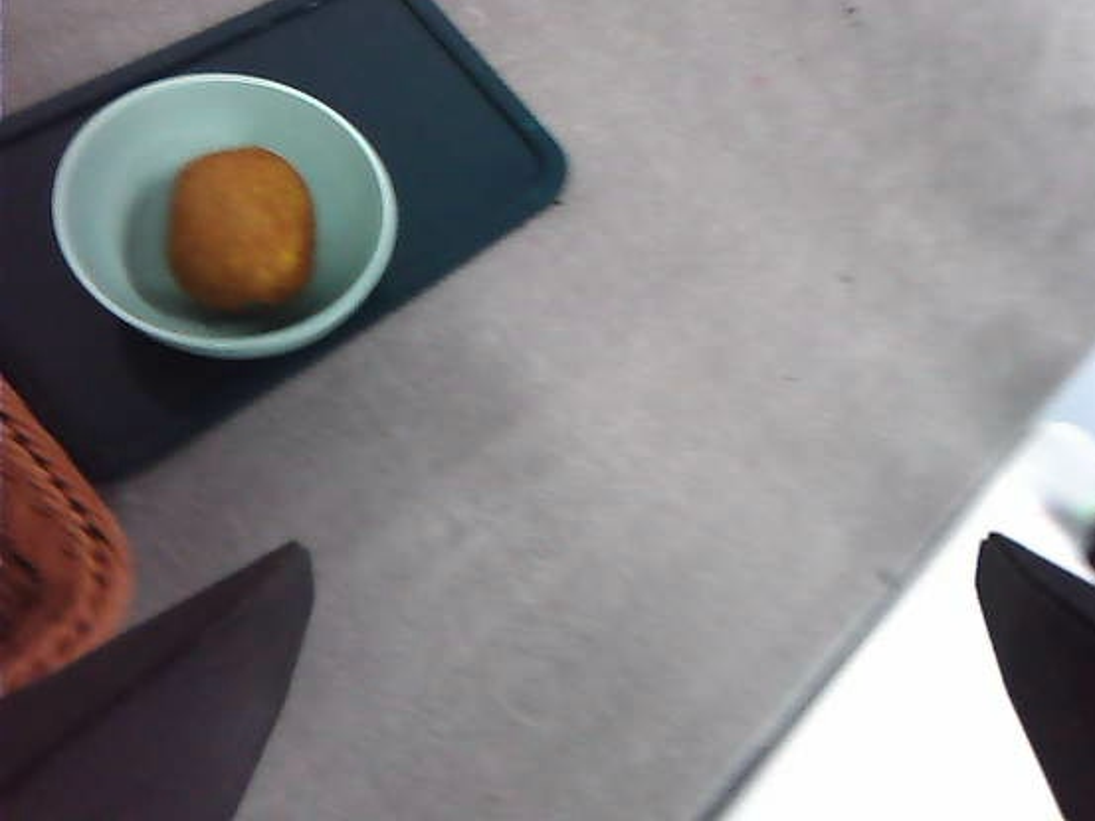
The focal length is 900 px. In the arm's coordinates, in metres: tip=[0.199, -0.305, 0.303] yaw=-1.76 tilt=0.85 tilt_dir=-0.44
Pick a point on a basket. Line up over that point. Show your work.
Basket: at (64, 545)
Going straight down, the gripper lands at: (465, 717)
Error right in the image ≈ -0.138 m
Error up in the image ≈ 0.047 m
Image right, in the arm's axes = (cos(yaw), sin(yaw)) = (cos(-1.76), sin(-1.76)) = (-0.188, -0.982)
Image up, in the arm's axes = (-sin(yaw), cos(yaw)) = (0.982, -0.188)
Move = error right · image right + error up · image up = -0.138 · (-0.188, -0.982) + 0.047 · (0.982, -0.188) = (0.072, 0.127) m
New position = tip + move = (0.199, -0.305) + (0.072, 0.127) = (0.271, -0.178) m
Distance to move = √(0.072² + 0.127²) = 0.146 m
Lined up already (within 0.02 m)? 0.146 ≥ 0.02, so no
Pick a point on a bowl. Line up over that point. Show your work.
Bowl: at (121, 163)
Going straight down, the gripper lands at: (465, 717)
Error right in the image ≈ -0.159 m
Error up in the image ≈ 0.205 m
Image right, in the arm's axes = (cos(yaw), sin(yaw)) = (cos(-1.76), sin(-1.76)) = (-0.188, -0.982)
Image up, in the arm's axes = (-sin(yaw), cos(yaw)) = (0.982, -0.188)
Move = error right · image right + error up · image up = -0.159 · (-0.188, -0.982) + 0.205 · (0.982, -0.188) = (0.231, 0.118) m
New position = tip + move = (0.199, -0.305) + (0.231, 0.118) = (0.430, -0.187) m
Distance to move = √(0.231² + 0.118²) = 0.259 m
Lined up already (within 0.02 m)? 0.259 ≥ 0.02, so no
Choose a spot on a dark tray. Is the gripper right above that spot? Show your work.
Dark tray: at (359, 38)
Going straight down, the gripper lands at: (465, 717)
Error right in the image ≈ -0.082 m
Error up in the image ≈ 0.321 m
Image right, in the arm's axes = (cos(yaw), sin(yaw)) = (cos(-1.76), sin(-1.76)) = (-0.188, -0.982)
Image up, in the arm's axes = (-sin(yaw), cos(yaw)) = (0.982, -0.188)
Move = error right · image right + error up · image up = -0.082 · (-0.188, -0.982) + 0.321 · (0.982, -0.188) = (0.331, 0.020) m
New position = tip + move = (0.199, -0.305) + (0.331, 0.020) = (0.530, -0.285) m
Distance to move = √(0.331² + 0.020²) = 0.332 m
Lined up (within 0.02 m)? 0.332 ≥ 0.02, so no
